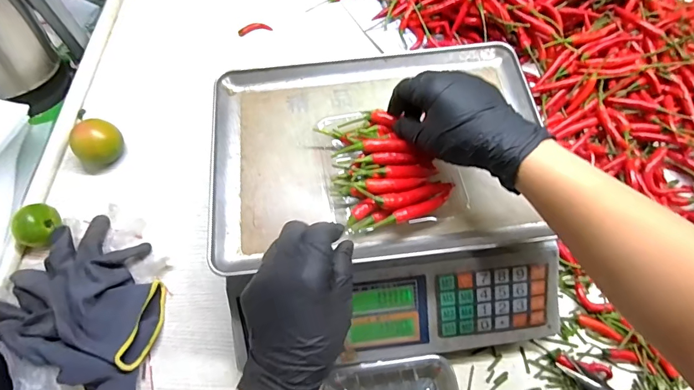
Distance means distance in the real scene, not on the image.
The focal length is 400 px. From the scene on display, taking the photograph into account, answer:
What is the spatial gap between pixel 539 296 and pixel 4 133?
2.163ft

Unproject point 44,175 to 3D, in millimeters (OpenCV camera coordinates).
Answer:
(-405, -26, 533)

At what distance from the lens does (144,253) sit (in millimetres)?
487

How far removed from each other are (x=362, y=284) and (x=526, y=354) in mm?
206

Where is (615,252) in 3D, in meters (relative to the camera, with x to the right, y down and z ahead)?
(0.173, 0.037, 0.257)

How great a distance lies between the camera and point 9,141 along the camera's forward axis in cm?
51.1

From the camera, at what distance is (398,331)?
0.408 metres

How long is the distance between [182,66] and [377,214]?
437 mm

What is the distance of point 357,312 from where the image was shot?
396 mm

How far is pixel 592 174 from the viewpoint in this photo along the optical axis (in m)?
0.280

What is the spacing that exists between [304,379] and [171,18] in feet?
2.059

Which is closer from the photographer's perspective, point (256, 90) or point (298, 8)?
point (256, 90)

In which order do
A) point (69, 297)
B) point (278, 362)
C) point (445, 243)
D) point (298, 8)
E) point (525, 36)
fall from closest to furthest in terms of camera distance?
point (278, 362), point (445, 243), point (69, 297), point (525, 36), point (298, 8)

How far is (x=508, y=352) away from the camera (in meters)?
0.434

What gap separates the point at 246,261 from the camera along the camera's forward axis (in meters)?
0.362

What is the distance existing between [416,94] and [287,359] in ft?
0.729

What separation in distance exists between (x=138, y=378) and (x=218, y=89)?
0.325 meters

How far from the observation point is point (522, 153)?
282 mm

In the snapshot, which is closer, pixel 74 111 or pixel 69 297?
pixel 69 297

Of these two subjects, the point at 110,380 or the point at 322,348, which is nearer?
the point at 322,348

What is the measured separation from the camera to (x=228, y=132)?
41.8 centimetres

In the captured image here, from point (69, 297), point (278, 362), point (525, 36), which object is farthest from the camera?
point (525, 36)

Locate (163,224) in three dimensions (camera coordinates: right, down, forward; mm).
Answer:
(-237, 38, 513)
